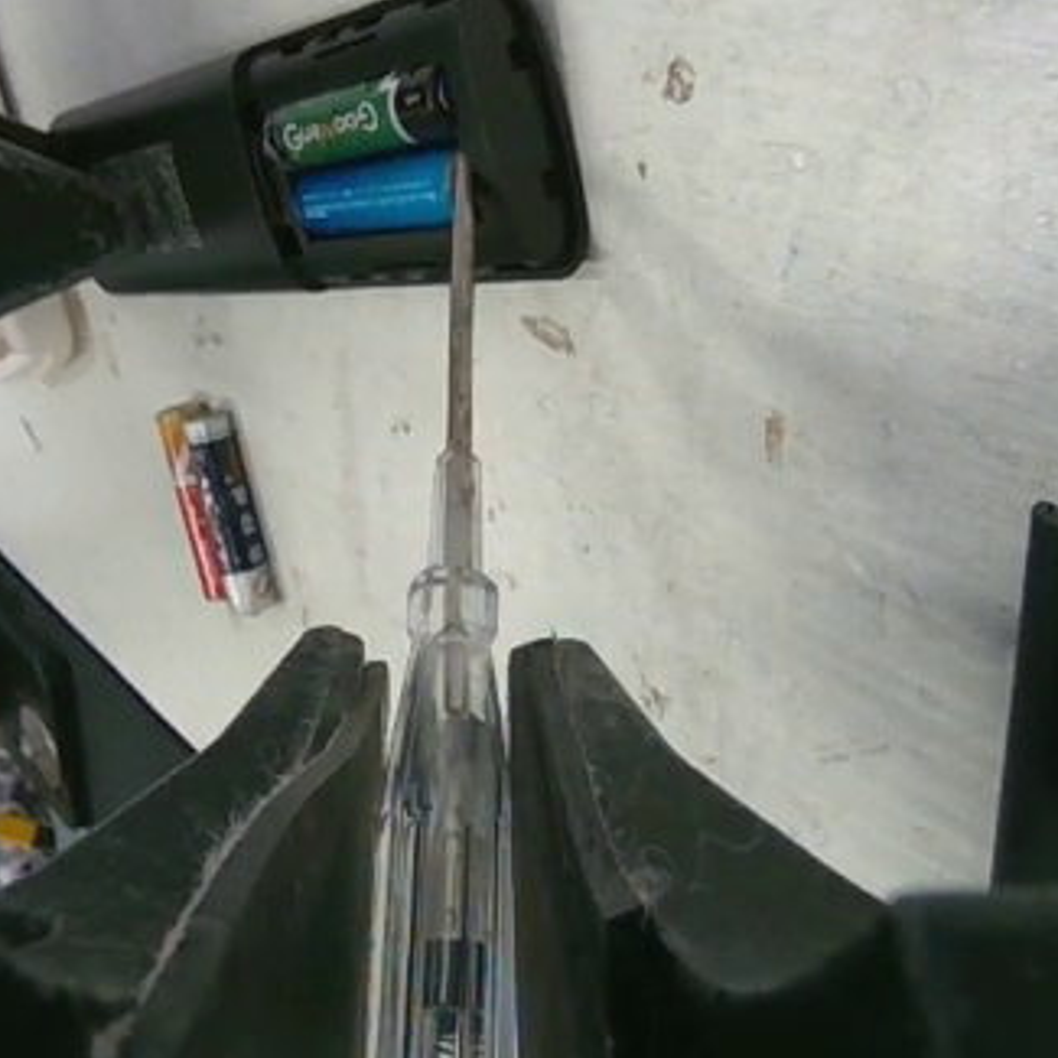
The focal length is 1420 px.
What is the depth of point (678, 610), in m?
0.194
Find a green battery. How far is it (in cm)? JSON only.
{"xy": [385, 115], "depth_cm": 18.9}
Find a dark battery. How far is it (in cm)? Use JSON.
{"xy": [222, 480], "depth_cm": 29.4}
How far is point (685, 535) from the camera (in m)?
0.188
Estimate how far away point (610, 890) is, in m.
0.078
